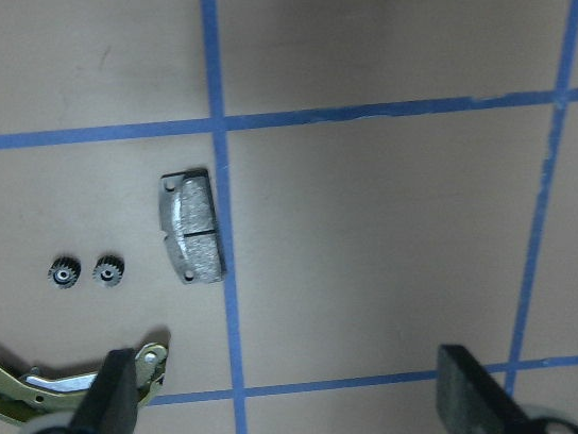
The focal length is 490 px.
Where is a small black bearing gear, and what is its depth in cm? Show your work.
Position in the image: (64, 273)
Edge pixels: (56, 287), (71, 258)
Apparent span = √((71 − 56)² + (287 − 258)²) = 33 px
Real span ≈ 2.5 cm
Distance from the camera = focal length × real span / apparent span = 490 × 2.5 / 33 = 37.1 cm
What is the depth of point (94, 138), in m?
0.343
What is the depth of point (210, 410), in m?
0.438
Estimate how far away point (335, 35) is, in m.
0.326
